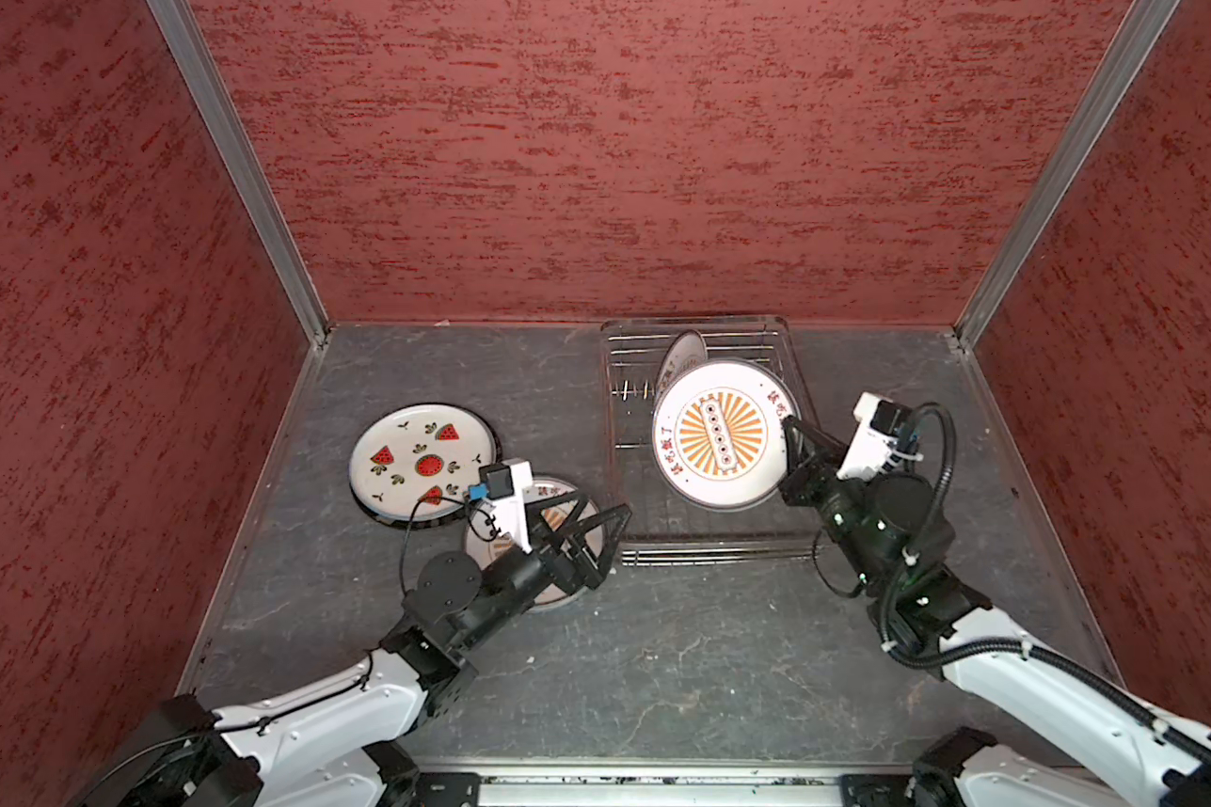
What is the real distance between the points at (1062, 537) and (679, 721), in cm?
66.5
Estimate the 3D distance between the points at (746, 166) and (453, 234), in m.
0.48
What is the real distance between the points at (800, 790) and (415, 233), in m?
0.96
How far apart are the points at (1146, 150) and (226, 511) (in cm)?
135.2
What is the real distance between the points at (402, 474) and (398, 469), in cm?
1.0
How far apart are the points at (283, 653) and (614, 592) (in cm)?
43.0
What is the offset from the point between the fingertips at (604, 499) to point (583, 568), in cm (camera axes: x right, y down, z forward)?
-1.9, 5.4, -8.5
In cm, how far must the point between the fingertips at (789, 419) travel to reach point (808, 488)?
10.4
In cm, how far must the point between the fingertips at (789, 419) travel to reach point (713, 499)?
13.0
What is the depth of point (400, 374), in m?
1.17
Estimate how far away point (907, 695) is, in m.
0.84
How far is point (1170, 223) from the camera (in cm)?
84.3
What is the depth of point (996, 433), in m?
1.17
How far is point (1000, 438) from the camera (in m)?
1.16
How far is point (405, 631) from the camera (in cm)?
66.1
